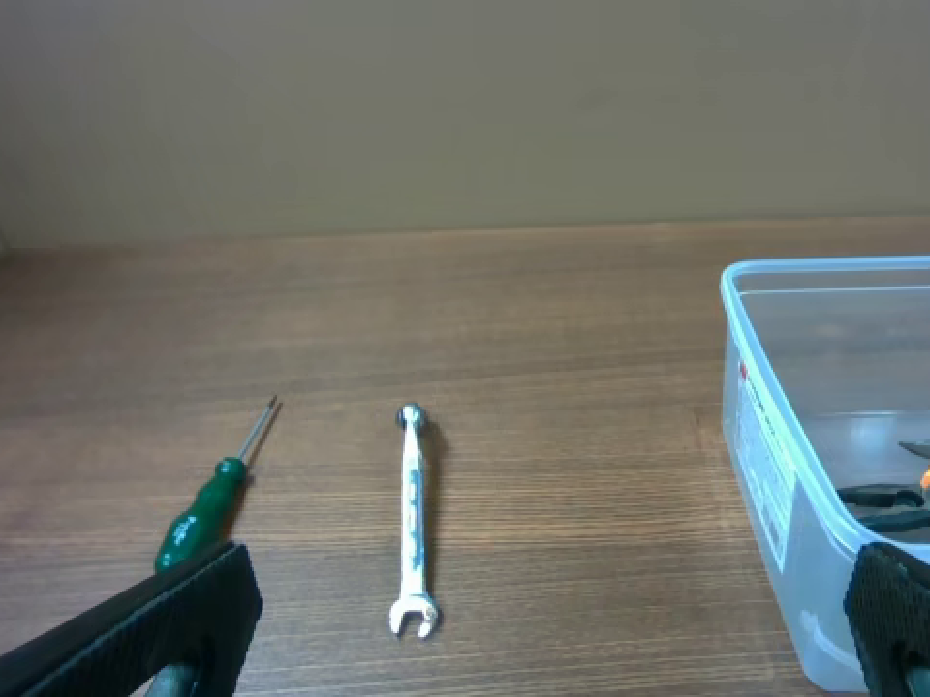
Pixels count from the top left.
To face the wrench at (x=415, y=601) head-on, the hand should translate 6.1 centimetres to the left and 14.3 centimetres down.
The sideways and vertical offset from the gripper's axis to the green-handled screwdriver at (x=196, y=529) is 17.2 centimetres to the left and 13.5 centimetres down.
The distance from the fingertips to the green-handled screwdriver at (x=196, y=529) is 26.9 centimetres.
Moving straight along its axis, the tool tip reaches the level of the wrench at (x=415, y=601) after 12.4 centimetres.
